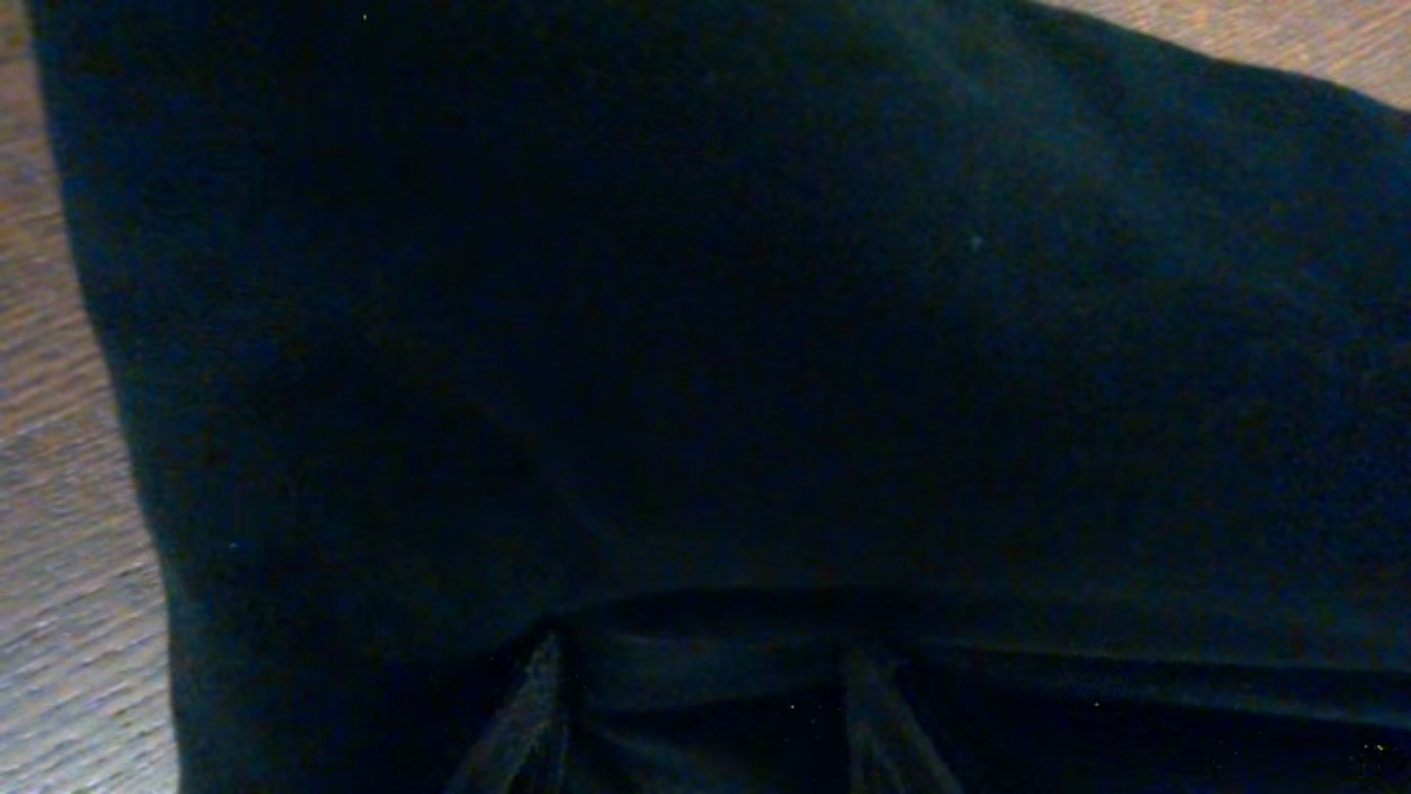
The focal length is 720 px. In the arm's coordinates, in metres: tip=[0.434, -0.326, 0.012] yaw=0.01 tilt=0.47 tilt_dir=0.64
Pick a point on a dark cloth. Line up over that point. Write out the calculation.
Dark cloth: at (733, 318)
Spot straight below the gripper: (666, 606)
Error right in the image ≈ 0.011 m
Error up in the image ≈ 0.043 m
Image right, in the arm's axes = (cos(yaw), sin(yaw)) = (cos(0.01), sin(0.01)) = (1.000, 0.010)
Image up, in the arm's axes = (-sin(yaw), cos(yaw)) = (-0.010, 1.000)
Move = error right · image right + error up · image up = 0.011 · (1.000, 0.010) + 0.043 · (-0.010, 1.000) = (0.011, 0.043) m
New position = tip + move = (0.434, -0.326) + (0.011, 0.043) = (0.445, -0.283) m
Length of the move = √(0.011² + 0.043²) = 0.044 m
Lined up before moving (within 0.02 m)? 0.044 ≥ 0.02, so no
